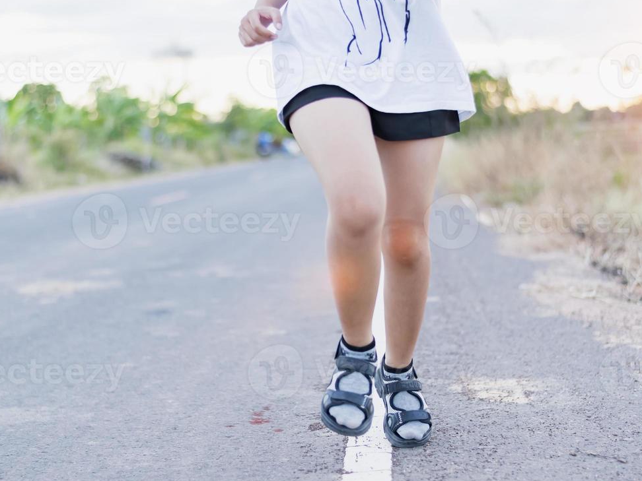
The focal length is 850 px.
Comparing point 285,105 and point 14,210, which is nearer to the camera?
point 285,105

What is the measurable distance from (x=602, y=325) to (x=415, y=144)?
199cm

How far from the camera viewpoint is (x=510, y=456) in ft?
8.08

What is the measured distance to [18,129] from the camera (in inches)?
915

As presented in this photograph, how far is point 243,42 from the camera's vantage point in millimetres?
2526

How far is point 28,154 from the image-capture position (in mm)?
21126

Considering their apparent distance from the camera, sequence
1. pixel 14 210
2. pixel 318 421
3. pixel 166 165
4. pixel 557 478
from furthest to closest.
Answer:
pixel 166 165 → pixel 14 210 → pixel 318 421 → pixel 557 478

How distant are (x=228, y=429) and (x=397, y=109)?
4.00 ft

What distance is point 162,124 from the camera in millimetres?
35538

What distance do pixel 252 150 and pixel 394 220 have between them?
2153 inches

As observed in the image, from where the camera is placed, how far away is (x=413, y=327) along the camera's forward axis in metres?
2.60

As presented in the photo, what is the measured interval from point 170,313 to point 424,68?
2.97m

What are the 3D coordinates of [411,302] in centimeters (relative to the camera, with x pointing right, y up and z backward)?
(27, -19, -256)

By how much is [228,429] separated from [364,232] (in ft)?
3.14

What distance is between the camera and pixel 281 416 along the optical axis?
2.96m

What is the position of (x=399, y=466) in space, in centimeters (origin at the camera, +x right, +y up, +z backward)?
(23, -65, -244)

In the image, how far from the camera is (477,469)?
2.37 m

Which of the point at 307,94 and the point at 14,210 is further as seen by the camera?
the point at 14,210

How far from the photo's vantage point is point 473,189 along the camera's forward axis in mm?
11268

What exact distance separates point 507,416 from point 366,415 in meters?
0.58

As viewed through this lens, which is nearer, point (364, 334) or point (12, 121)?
point (364, 334)

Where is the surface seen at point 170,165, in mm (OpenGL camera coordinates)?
(-6311, 3135, -35816)

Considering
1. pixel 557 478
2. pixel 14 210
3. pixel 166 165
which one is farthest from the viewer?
pixel 166 165
